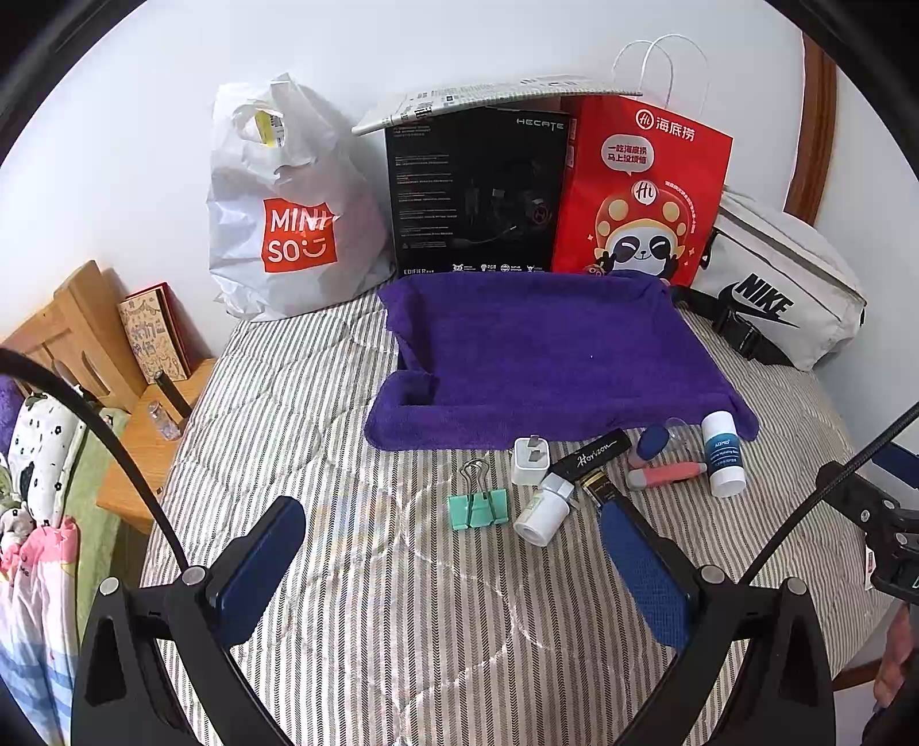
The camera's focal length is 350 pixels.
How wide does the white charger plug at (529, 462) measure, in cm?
3.0 cm, roughly.
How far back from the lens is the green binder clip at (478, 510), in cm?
Looks like 24.2 cm.
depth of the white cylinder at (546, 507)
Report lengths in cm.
Looks like 22.4 cm.
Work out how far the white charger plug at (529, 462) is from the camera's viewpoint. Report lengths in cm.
Around 25.0 cm.
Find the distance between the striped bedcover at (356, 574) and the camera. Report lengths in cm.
22.0 cm from the camera.
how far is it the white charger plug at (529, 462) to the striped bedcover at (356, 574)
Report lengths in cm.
Around 14.9 cm, point to point.
